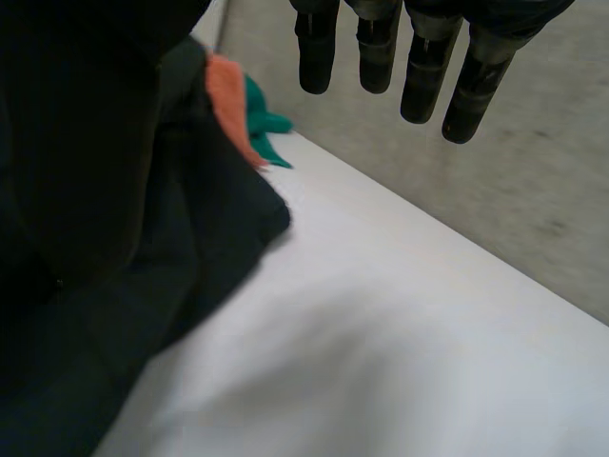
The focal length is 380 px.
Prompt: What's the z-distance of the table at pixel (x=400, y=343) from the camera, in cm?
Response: approx. 27.9 centimetres

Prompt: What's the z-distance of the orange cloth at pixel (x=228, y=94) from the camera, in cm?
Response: approx. 50.2 centimetres

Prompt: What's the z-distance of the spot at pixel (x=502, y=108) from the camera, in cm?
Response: approx. 50.0 centimetres

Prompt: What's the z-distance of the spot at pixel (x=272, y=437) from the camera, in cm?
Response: approx. 18.3 centimetres

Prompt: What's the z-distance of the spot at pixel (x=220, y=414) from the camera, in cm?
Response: approx. 18.5 centimetres

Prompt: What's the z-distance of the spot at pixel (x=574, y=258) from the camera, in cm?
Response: approx. 46.8 centimetres

